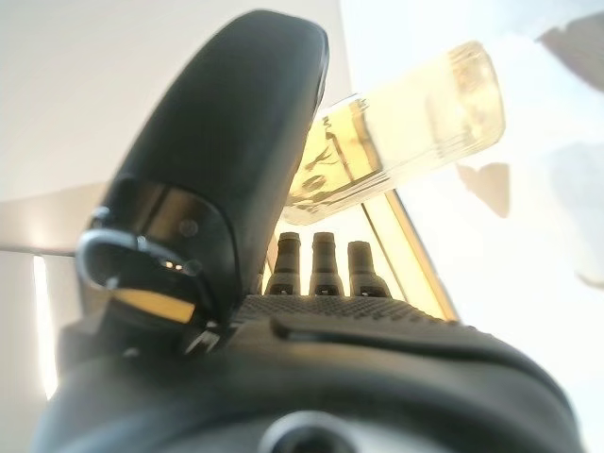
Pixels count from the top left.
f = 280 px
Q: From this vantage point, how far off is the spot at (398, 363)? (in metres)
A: 0.052 m
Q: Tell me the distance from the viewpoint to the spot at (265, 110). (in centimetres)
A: 6.6 cm
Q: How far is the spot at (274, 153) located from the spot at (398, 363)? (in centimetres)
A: 5.1 cm
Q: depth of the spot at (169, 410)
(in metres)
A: 0.046 m
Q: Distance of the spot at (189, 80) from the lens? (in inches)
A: 2.5 in
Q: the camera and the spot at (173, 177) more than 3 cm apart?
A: Yep
